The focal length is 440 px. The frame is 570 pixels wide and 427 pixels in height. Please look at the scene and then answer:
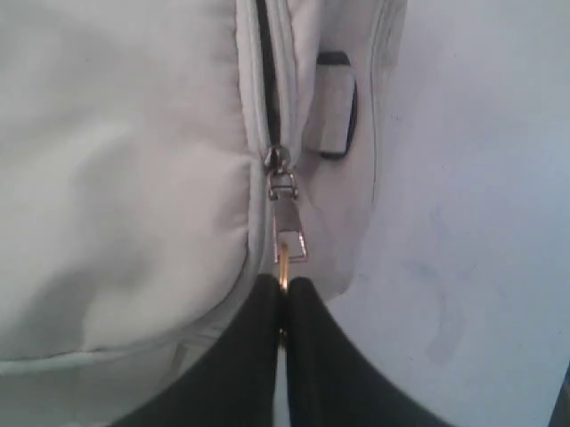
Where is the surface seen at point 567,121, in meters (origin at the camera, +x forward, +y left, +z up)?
(0.444, -0.285, 0.073)

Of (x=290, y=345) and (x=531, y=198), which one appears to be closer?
(x=290, y=345)

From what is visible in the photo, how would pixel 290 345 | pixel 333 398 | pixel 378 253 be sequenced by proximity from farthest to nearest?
pixel 378 253 > pixel 290 345 > pixel 333 398

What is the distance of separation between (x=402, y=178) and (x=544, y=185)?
0.16m

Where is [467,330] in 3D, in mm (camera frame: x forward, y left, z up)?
(386, -160, -119)

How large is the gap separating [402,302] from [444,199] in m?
0.10

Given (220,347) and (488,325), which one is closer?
(220,347)

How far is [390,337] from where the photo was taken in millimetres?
363

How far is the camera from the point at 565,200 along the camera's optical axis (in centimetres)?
43.4

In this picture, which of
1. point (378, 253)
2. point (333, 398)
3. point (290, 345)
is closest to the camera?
point (333, 398)

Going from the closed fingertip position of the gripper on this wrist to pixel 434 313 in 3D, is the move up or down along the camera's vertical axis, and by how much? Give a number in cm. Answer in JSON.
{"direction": "down", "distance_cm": 7.0}

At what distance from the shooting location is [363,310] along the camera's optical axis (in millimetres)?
358

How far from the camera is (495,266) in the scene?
1.316 ft

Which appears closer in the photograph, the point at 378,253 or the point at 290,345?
the point at 290,345

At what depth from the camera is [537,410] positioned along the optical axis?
15.81 inches

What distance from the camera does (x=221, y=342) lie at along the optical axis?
81 mm

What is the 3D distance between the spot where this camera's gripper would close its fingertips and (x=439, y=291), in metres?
0.30

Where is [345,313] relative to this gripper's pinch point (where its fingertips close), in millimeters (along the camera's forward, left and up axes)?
(232, -50, -64)

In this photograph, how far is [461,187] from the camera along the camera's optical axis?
398 mm

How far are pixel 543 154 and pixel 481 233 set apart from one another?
0.358 ft

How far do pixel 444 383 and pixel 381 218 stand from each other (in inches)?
5.91

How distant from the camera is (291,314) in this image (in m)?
0.10

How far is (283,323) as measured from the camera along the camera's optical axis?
10.3 cm

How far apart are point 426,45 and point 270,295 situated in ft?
1.19

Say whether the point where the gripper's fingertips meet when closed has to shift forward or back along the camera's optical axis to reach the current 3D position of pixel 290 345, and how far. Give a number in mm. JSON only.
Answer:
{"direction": "back", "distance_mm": 26}

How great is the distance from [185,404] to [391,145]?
0.34m

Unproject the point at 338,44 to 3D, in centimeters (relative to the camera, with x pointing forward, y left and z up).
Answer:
(20.2, -2.5, 6.9)
